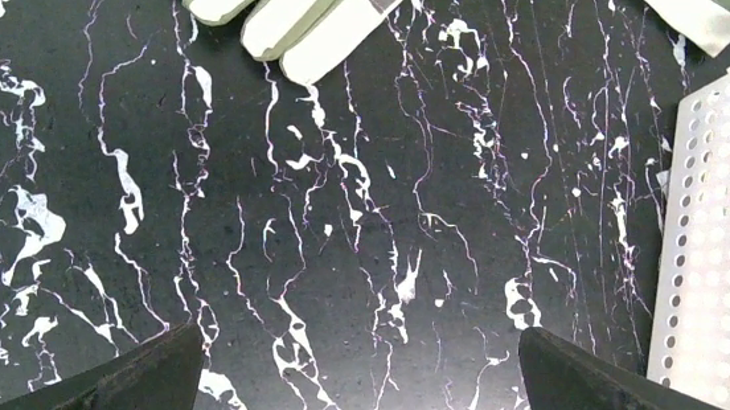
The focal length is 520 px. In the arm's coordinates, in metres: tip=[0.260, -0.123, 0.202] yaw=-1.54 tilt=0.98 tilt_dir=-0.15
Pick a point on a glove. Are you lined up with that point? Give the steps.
Glove: pixel (324, 1)
Where the gripper would land if it went straight down: (288, 324)
Error right in the image ≈ 0.019 m
Error up in the image ≈ 0.213 m
Image right, in the arm's axes = (cos(yaw), sin(yaw)) = (cos(-1.54), sin(-1.54)) = (0.031, -1.000)
Image up, in the arm's axes = (-sin(yaw), cos(yaw)) = (1.000, 0.031)
Move = error right · image right + error up · image up = 0.019 · (0.031, -1.000) + 0.213 · (1.000, 0.031) = (0.214, -0.012) m
New position = tip + move = (0.260, -0.123) + (0.214, -0.012) = (0.474, -0.135) m
Distance to move = √(0.214² + (-0.012)²) = 0.214 m
Lined up (within 0.02 m)? 0.214 ≥ 0.02, so no
